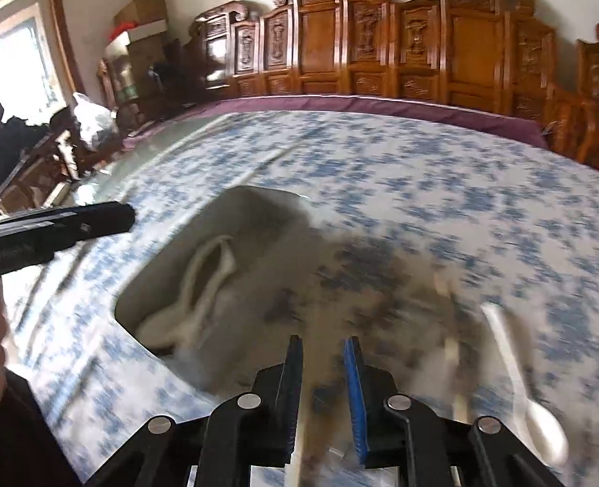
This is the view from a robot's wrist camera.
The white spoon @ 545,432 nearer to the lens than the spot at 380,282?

yes

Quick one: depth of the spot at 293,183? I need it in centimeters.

I'd say 43.3 cm.

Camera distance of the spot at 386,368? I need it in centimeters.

Around 20.6 cm.

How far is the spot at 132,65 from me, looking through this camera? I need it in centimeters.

I'd say 144.7 cm.

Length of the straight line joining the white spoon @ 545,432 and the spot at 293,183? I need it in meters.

Straight line: 0.428 m.

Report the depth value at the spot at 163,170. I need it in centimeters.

It's 59.9 cm away.

